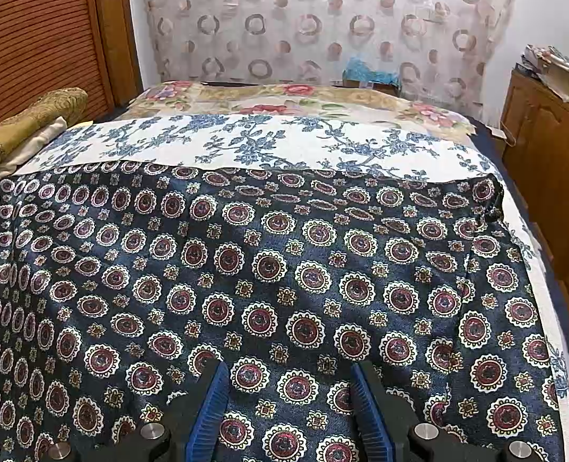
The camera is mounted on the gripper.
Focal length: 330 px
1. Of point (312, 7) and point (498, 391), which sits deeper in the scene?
point (312, 7)
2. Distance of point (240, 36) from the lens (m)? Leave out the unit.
1.82
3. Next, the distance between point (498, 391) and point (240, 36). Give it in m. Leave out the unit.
2.20
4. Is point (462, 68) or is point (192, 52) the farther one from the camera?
point (192, 52)
